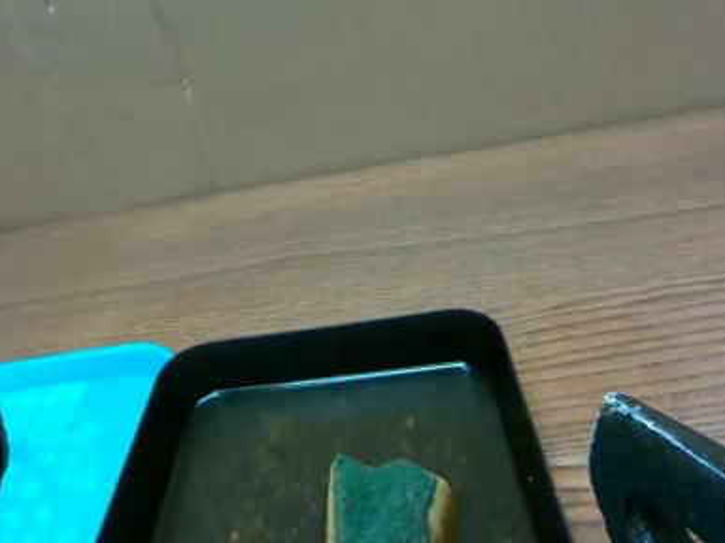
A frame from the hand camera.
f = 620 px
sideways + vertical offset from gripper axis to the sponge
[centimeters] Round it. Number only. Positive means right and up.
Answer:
+4, -15
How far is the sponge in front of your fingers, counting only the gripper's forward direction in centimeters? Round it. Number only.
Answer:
10
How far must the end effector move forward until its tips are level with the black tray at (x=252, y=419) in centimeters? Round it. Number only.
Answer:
19
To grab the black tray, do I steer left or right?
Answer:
left
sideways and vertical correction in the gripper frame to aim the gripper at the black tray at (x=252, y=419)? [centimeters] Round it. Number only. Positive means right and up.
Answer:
-3, -18
